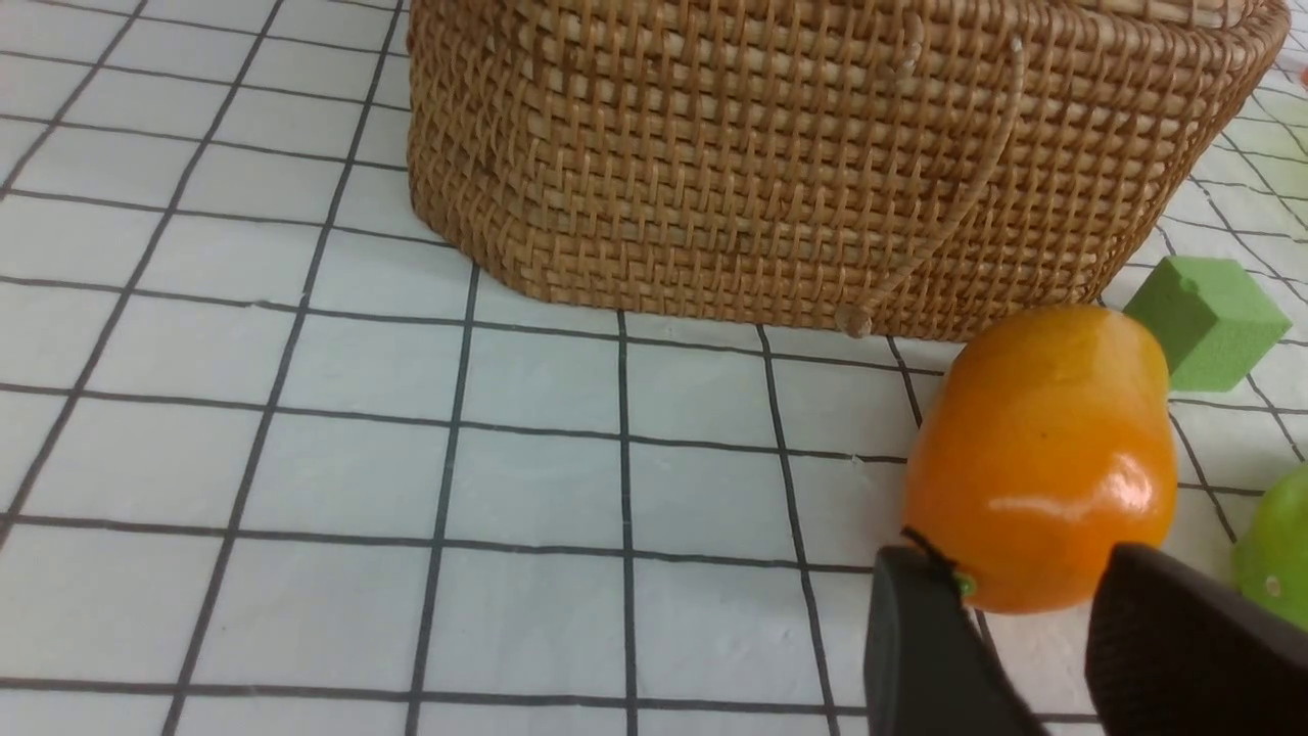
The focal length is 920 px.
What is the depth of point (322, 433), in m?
0.258
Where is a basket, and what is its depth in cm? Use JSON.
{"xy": [766, 153], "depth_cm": 27.4}
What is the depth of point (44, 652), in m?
0.201
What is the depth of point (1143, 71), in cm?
26.1
